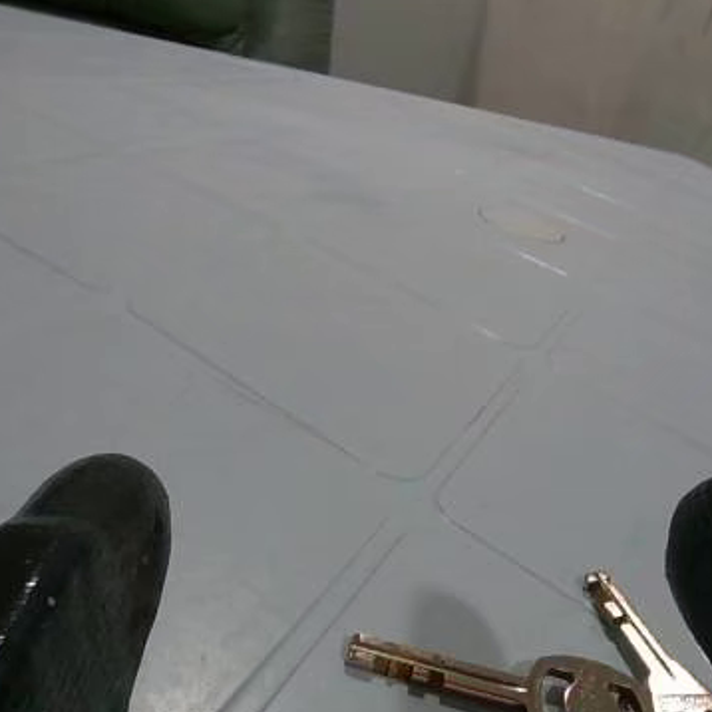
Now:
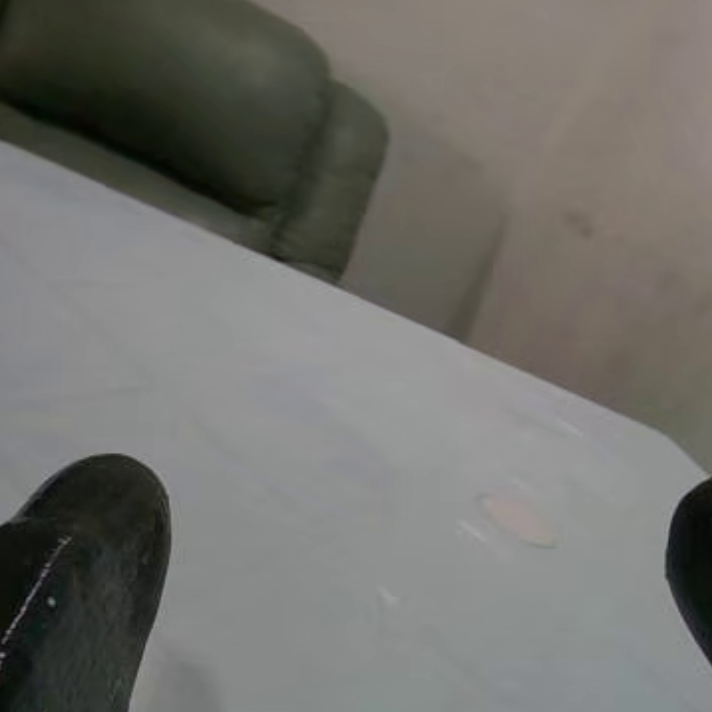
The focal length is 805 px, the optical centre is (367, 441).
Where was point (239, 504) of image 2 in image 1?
[213, 229]
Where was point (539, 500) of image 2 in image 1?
[548, 210]
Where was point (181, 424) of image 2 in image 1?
[144, 178]
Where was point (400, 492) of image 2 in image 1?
[391, 212]
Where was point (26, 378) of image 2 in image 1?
out of view
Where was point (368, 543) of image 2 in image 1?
[358, 249]
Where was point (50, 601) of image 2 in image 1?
on the gripper
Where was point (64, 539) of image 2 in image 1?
on the gripper
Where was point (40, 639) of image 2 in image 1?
on the gripper
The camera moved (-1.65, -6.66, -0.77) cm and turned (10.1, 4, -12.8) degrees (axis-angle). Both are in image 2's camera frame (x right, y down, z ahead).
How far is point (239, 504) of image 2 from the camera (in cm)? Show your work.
Match in image 1: (213, 229)
Lens distortion: small
Without the rotation = (213, 229) rotated by (-10.1, -4, 12.8) degrees = (195, 338)
Shift in y = 338 - 504 = -166 px
Pixels from centre = 338 - 441 = -103 px
Depth = (focal length × move down - pixels from centre × move ahead) / shift = (805 × (-6.66) - (-103) × (-0.77)) / (-166) = (-5361.3 - 79.31) / (-166) = -5440.61 / (-166) = 32.8 cm
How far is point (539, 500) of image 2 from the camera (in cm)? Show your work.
Match in image 1: (548, 210)
Lens distortion: small
Without the rotation = (548, 210) rotated by (-10.1, -4, 12.8) degrees = (515, 396)
Shift in y = 396 - 500 = -104 px
Pixels from centre = 396 - 441 = -45 px
Depth = (focal length × move down - pixels from centre × move ahead) / shift = (805 × (-6.66) - (-45) × (-0.77)) / (-104) = (-5361.3 - 34.65) / (-104) = -5395.95 / (-104) = 51.9 cm
